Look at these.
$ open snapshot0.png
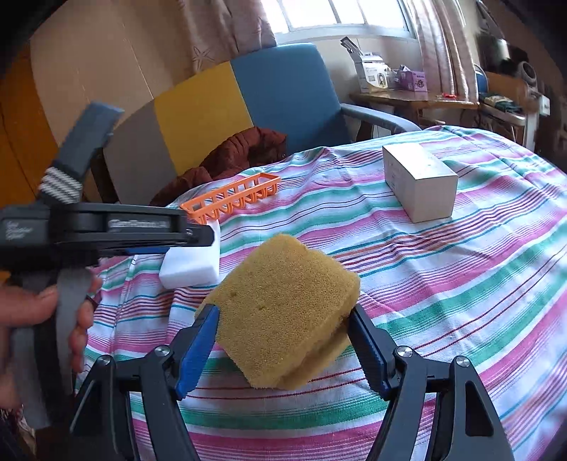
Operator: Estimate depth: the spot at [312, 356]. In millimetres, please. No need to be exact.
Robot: Close to 103 mm.
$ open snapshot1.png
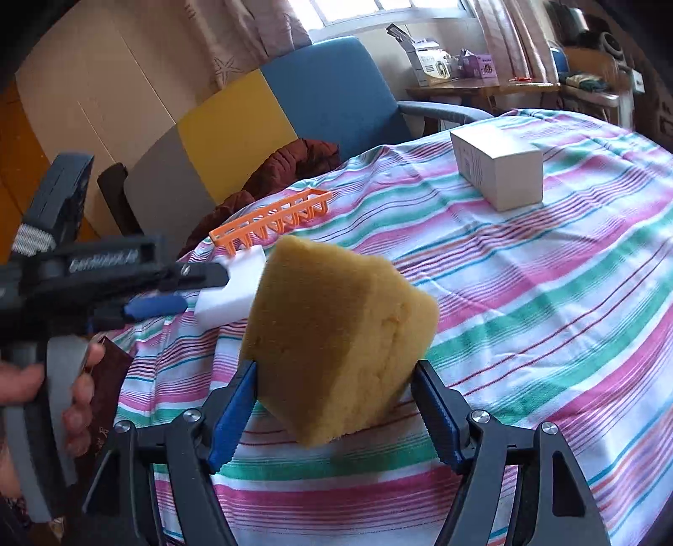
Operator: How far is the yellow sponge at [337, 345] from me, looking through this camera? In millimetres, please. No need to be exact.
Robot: Maybe 89 mm.
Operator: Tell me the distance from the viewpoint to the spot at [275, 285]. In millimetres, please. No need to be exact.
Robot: 108 mm.
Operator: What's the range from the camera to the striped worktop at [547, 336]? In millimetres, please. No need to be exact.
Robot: Approximately 97 mm.
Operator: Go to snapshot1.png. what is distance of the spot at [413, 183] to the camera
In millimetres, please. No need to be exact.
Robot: 245 mm or so.
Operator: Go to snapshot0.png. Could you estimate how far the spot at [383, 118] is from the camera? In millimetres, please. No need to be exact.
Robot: I'd say 512 mm.
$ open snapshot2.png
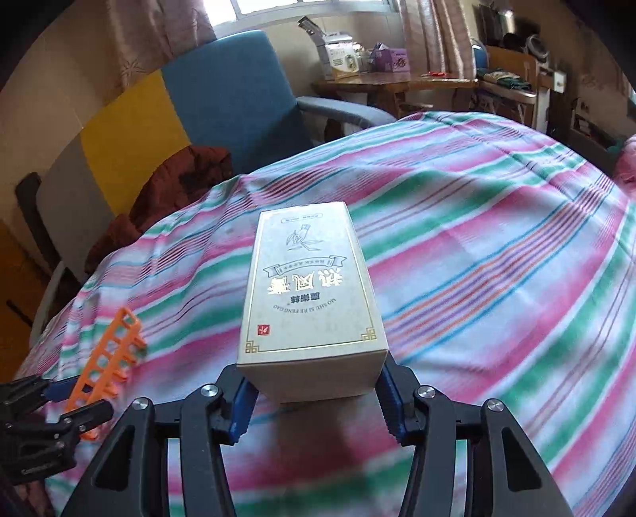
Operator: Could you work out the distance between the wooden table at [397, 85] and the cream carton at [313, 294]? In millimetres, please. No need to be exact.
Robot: roughly 738 mm
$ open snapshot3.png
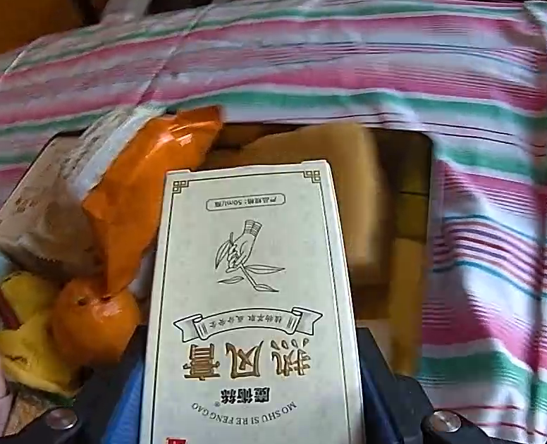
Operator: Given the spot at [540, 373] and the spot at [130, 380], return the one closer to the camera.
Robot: The spot at [130, 380], it seems.
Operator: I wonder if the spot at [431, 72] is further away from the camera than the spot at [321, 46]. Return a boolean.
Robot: False
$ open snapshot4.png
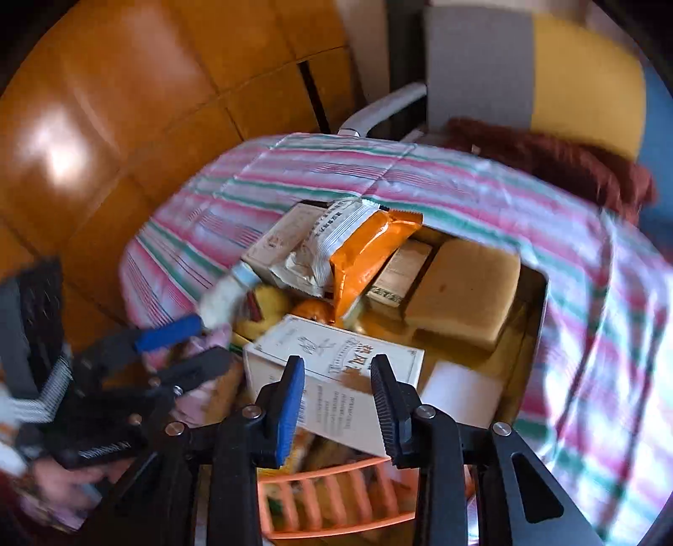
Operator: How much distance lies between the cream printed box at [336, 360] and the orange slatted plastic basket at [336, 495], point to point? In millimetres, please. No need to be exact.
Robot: About 101 mm.
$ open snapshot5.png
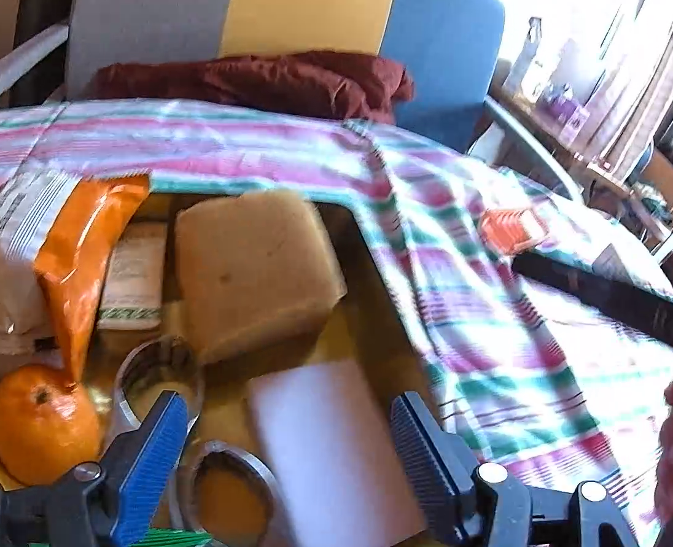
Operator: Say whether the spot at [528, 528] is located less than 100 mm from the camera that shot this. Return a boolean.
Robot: True
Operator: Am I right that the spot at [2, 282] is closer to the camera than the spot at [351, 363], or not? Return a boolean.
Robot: True
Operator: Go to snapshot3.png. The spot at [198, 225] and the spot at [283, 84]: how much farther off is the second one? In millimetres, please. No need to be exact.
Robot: Estimated 200 mm.
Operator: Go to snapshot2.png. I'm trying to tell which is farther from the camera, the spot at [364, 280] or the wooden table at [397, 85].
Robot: That's the wooden table at [397, 85].
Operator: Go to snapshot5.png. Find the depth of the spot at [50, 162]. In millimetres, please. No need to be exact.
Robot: Around 238 mm.
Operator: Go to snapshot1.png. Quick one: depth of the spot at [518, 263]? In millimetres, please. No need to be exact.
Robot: That's 134 mm.
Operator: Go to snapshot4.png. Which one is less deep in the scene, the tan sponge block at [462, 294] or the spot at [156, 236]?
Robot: The tan sponge block at [462, 294].
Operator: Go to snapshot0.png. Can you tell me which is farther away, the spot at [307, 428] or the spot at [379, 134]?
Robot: The spot at [379, 134] lies farther out.
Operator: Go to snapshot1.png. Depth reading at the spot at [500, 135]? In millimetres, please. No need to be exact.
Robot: It's about 167 mm away.
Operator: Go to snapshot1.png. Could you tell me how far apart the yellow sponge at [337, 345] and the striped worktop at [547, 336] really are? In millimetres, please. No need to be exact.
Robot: Around 107 mm, point to point.
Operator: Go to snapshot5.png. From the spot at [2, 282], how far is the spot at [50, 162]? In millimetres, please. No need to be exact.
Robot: 205 mm
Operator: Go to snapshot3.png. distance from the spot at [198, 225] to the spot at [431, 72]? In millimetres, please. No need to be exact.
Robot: 245 mm or so.
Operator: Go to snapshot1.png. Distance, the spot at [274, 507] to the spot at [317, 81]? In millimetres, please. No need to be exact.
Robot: The distance is about 989 mm.
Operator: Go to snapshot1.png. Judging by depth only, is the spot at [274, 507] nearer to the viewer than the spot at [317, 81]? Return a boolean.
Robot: True
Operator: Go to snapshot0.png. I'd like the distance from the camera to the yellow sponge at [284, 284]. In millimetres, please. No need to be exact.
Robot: That's 114 mm.
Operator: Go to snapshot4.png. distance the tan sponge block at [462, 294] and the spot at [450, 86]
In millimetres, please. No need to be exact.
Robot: 836 mm
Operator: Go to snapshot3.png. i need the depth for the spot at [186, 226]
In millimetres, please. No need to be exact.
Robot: About 117 mm from the camera.
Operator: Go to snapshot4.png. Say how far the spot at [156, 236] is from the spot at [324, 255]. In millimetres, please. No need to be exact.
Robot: Somewhere around 487 mm.
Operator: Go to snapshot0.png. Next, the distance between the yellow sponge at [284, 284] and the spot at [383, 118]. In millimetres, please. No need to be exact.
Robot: 641 mm or so.
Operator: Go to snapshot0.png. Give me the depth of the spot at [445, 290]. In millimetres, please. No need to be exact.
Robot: The camera is 126 mm from the spot at [445, 290].
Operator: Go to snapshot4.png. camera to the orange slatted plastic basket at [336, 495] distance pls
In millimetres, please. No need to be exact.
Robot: Its depth is about 136 mm.
